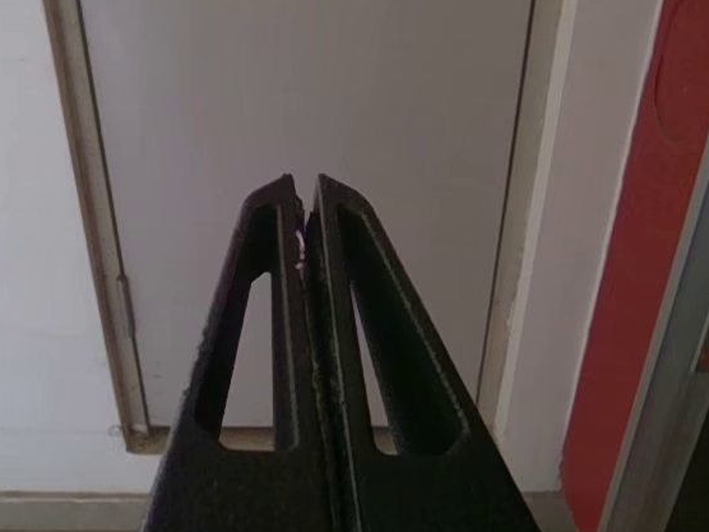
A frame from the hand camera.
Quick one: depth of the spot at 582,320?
Approx. 116.0 centimeters

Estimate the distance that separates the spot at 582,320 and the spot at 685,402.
Approx. 19.8 centimeters

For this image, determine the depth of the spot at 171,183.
Approx. 104.6 centimeters

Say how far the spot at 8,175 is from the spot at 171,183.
Approx. 20.6 centimeters

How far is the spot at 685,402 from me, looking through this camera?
Approx. 99.2 centimeters

